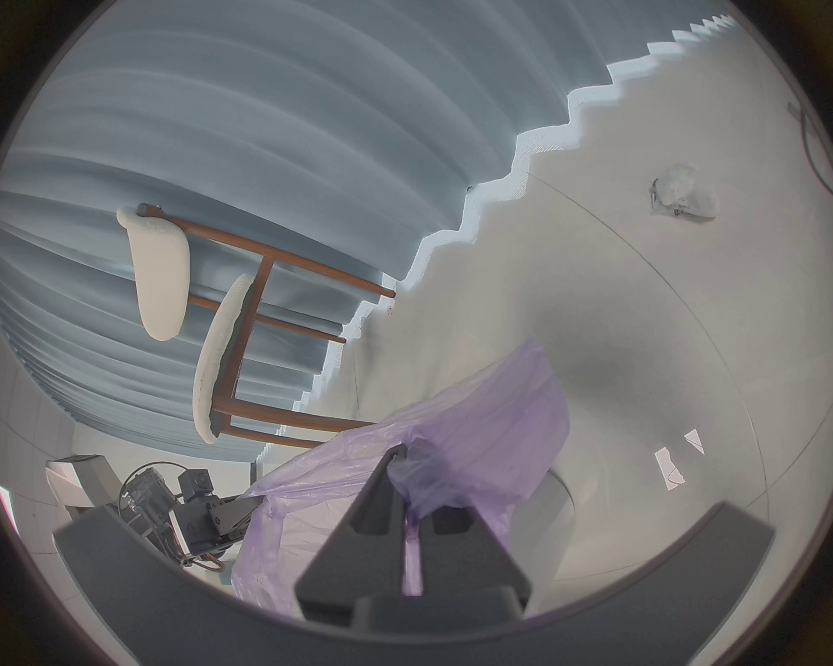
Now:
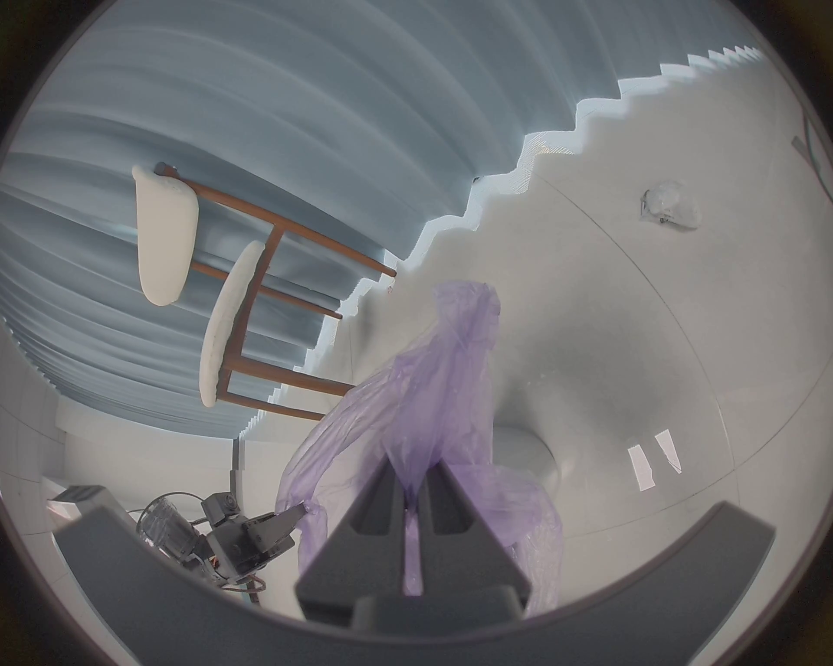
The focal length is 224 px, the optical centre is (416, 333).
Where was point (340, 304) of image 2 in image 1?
[343, 328]
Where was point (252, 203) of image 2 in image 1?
[240, 235]
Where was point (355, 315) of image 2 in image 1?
[359, 338]
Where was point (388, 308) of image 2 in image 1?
[390, 328]
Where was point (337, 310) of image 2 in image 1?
[340, 334]
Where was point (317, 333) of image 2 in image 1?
[322, 358]
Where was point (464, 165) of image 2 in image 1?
[455, 175]
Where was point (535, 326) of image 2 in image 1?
[545, 346]
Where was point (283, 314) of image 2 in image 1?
[286, 341]
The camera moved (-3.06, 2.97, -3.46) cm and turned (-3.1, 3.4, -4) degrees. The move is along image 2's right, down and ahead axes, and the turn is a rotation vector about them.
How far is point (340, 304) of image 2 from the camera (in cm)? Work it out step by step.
Same point in image 1: (343, 328)
Lens distortion: small
Without the rotation = (343, 328) rotated by (3.1, -3.4, 4) degrees = (329, 310)
Disparity in x = 329 - 340 = -11 px
Pixels from centre = 329 - 416 = -87 px
Depth = (focal length * move right - pixels from centre * move ahead) / disparity = (224 * (-3.06) - (-87) * (-3.46)) / (-11) = (-685.44 - 301.02) / (-11) = -986.46 / (-11) = 89.7 cm
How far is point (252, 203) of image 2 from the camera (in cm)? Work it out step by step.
Same point in image 1: (240, 235)
Lens distortion: too large to triangulate
Estimated depth ~ 43.4 cm
